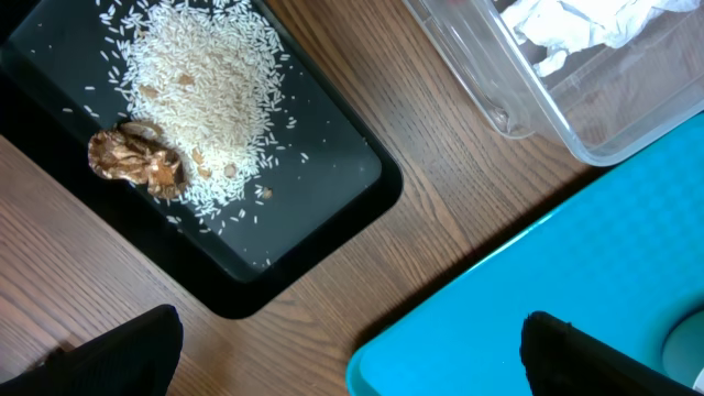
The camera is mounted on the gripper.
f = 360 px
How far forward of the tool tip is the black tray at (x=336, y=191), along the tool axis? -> Approx. 0.198 metres
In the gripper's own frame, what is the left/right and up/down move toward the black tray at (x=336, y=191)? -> Left 0.015 metres; down 0.052 metres
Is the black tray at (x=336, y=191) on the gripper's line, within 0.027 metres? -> No
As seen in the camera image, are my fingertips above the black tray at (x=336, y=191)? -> No
